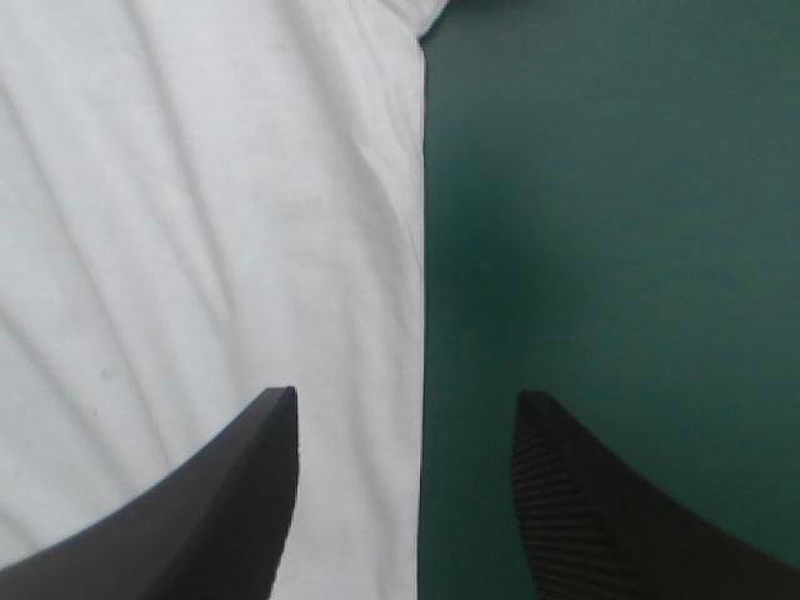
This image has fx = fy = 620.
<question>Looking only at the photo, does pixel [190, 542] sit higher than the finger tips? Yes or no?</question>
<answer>no</answer>
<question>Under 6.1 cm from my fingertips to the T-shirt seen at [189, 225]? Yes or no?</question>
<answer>no</answer>
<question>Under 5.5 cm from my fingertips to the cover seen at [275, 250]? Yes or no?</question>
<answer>no</answer>
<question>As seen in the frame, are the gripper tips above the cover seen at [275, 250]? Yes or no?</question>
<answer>no</answer>
